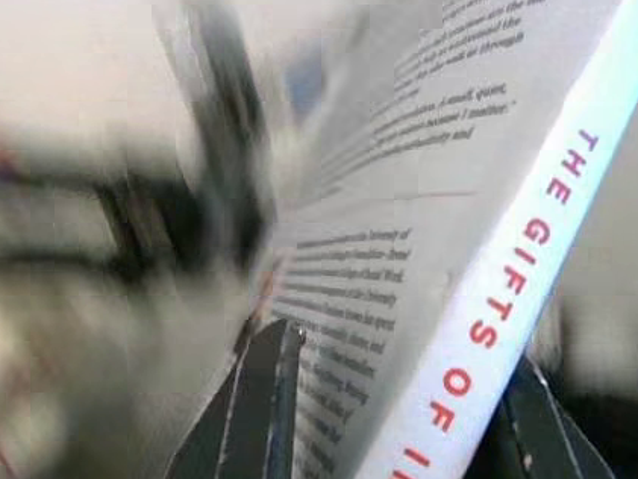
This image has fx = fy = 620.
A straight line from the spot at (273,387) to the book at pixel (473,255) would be 1.2 in long.
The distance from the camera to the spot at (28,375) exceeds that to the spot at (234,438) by 10.2 in.
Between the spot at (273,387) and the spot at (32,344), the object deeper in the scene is the spot at (32,344).
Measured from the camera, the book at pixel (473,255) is 2.7 in away.
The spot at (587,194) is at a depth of 2.8 in.
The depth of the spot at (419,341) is 2.8 in.
